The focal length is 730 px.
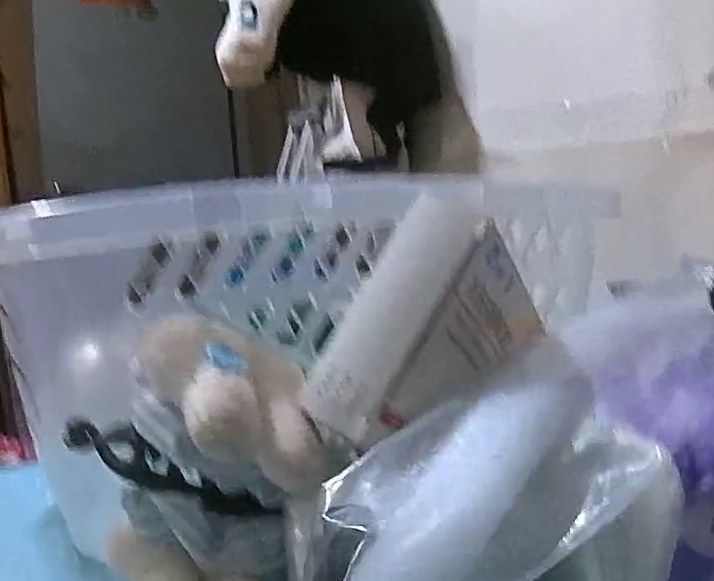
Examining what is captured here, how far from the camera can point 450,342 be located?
0.192m

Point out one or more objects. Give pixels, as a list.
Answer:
- clear crinkled plastic bag (466, 493)

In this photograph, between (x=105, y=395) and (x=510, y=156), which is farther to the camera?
(x=510, y=156)

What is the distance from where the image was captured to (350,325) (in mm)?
192

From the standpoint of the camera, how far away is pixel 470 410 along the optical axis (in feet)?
0.600

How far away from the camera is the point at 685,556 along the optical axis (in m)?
0.156

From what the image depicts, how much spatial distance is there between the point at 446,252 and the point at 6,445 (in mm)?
1167

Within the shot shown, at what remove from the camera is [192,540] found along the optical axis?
0.201 metres

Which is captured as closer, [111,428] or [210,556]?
[210,556]

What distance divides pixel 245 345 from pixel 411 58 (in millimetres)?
1368

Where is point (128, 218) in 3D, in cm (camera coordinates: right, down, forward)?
(-6.9, -2.4, 21.8)

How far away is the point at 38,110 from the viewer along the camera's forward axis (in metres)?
2.426

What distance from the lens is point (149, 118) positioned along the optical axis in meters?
2.631

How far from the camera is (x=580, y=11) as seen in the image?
113.8 centimetres

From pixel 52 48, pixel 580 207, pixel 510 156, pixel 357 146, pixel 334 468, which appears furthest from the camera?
pixel 52 48

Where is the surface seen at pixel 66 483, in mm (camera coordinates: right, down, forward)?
(-104, 65, 238)

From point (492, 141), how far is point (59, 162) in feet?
5.657

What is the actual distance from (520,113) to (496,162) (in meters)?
0.121
